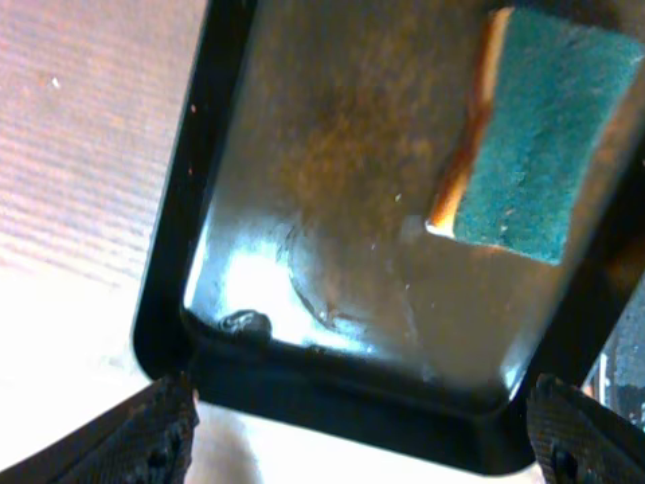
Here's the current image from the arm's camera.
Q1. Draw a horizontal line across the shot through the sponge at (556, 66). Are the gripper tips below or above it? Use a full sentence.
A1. The gripper tips appear below the sponge at (556, 66) in the shot.

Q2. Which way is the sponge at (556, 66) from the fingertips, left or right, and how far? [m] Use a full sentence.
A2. The lateral move that lines the hand up with the sponge is 0.073 metres right.

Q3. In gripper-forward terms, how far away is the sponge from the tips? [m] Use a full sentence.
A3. Counting only the direction the gripper points, the sponge is ahead of the jaw tips by 0.104 metres.

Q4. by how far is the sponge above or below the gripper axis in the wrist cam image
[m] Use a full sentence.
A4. In the eye-in-hand camera, the up/down gap between the gripper's aim and the sponge is 0.060 metres up.

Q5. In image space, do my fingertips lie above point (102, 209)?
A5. No.

